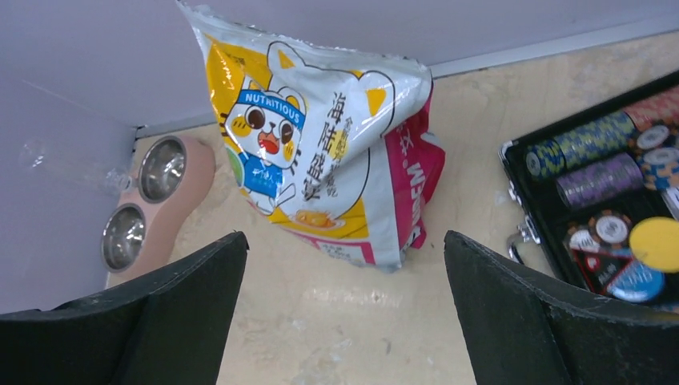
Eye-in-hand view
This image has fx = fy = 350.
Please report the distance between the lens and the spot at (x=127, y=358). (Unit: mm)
68 mm
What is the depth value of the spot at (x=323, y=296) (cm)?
49.7 cm
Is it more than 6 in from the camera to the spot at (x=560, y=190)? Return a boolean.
true
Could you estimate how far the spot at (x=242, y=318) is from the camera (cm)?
55.2 cm
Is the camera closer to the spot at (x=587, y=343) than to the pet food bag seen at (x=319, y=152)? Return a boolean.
true
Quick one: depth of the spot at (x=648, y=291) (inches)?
12.8 in
